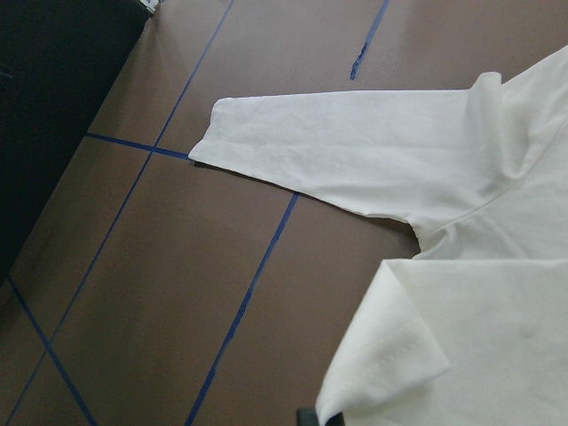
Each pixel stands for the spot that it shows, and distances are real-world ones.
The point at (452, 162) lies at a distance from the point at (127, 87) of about 34.0 inches.
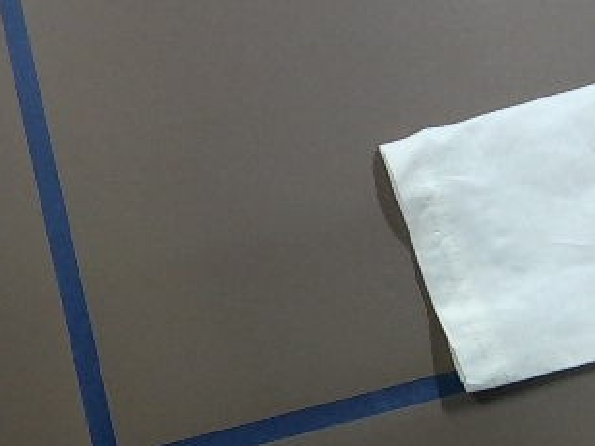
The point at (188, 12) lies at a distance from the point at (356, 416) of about 7.8 inches.
